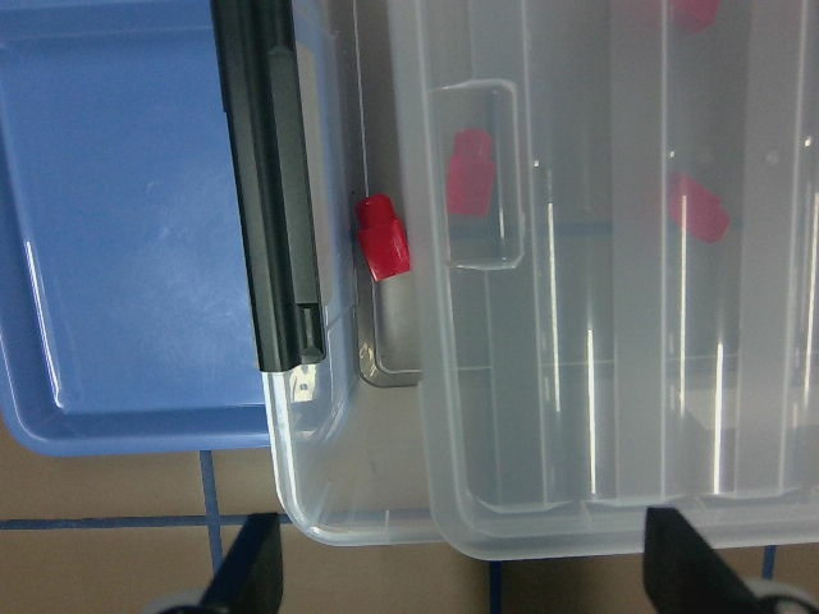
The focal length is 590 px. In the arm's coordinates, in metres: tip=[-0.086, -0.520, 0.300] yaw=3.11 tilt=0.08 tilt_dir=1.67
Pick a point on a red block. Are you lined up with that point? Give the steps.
Red block: pixel (381, 236)
Spot straight below the gripper: (427, 311)
Error right in the image ≈ -0.032 m
Error up in the image ≈ 0.060 m
Image right, in the arm's axes = (cos(yaw), sin(yaw)) = (cos(3.11), sin(3.11)) = (-1.000, 0.032)
Image up, in the arm's axes = (-sin(yaw), cos(yaw)) = (-0.032, -1.000)
Move = error right × image right + error up × image up = -0.032 × (-1.000, 0.032) + 0.060 × (-0.032, -1.000) = (0.030, -0.061) m
New position = tip + move = (-0.086, -0.520) + (0.030, -0.061) = (-0.056, -0.581) m
Distance to move = √(0.030² + (-0.061)²) = 0.068 m
Lined up (within 0.02 m)? 0.068 ≥ 0.02, so no
